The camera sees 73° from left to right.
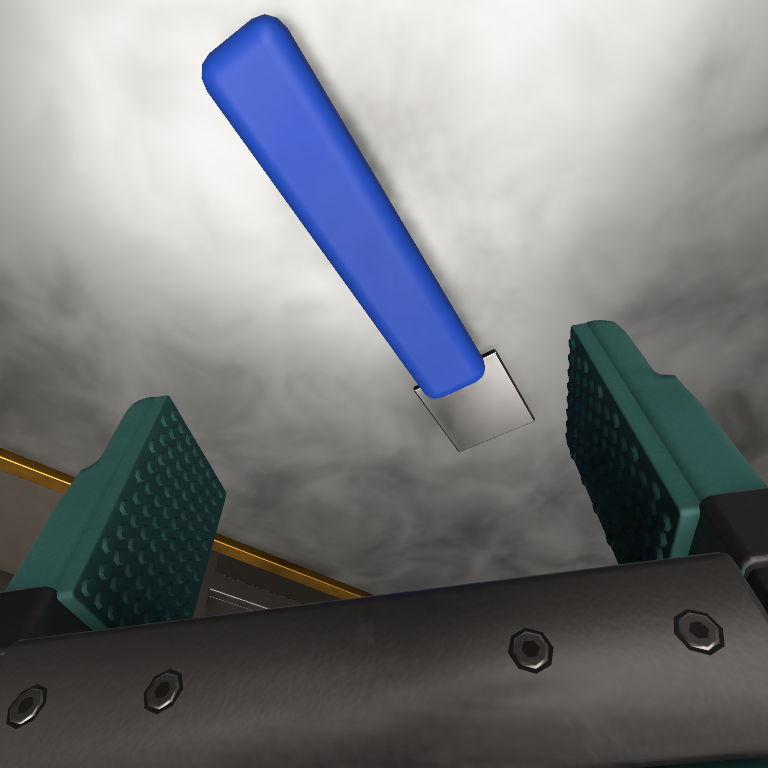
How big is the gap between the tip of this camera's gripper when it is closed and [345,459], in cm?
17.8

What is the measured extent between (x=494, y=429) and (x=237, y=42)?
211mm

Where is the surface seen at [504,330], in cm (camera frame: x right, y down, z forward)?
(5.9, -2.6, 25.0)

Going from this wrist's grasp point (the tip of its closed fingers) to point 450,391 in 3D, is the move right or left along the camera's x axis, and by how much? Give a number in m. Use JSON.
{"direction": "right", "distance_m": 0.034}

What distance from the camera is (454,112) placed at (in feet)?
0.624

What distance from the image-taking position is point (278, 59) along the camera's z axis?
16.4 centimetres

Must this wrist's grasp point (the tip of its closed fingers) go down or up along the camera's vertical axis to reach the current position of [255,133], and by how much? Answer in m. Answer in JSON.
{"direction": "up", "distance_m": 0.095}

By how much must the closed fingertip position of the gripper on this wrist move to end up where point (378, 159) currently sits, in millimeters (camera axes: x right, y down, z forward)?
(0, -96, 69)

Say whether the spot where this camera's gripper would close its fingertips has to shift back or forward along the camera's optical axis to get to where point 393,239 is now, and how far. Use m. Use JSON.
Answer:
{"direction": "forward", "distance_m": 0.071}

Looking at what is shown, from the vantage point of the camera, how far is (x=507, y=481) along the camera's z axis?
319 millimetres

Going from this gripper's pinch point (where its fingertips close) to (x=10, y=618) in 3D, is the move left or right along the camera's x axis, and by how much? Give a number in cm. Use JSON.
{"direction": "left", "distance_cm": 5.6}

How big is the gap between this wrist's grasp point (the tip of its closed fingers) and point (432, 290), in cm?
10.2

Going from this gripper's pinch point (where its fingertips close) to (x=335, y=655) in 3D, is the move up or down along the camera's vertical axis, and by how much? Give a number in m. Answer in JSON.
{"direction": "down", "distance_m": 0.023}

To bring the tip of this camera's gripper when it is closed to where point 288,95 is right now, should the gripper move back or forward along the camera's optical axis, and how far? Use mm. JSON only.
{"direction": "forward", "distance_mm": 39}

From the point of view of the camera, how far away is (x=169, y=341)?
250 mm

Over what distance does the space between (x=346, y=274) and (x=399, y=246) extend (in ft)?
0.081

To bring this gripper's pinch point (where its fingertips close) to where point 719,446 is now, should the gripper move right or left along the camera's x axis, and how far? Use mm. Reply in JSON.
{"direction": "right", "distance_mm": 54}

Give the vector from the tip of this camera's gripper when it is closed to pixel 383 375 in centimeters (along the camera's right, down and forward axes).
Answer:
(0.1, -1.3, 13.4)

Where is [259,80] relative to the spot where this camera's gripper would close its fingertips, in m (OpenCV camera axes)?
(-0.039, -0.108, 0.036)

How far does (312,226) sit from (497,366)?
0.117 m
